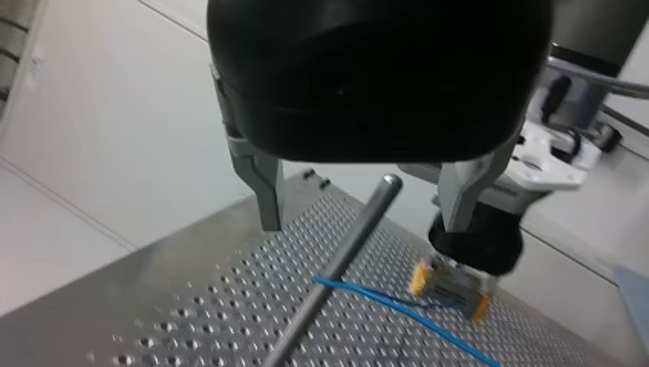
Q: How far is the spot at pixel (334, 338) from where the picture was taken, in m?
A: ~0.380 m
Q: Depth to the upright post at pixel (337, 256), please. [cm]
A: ~26.3 cm
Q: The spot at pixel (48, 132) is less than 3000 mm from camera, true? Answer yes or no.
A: yes
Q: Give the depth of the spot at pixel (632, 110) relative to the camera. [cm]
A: ~121.9 cm
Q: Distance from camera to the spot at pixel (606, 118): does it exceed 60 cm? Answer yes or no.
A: yes
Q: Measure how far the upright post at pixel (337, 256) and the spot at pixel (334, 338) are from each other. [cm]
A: ~14.3 cm
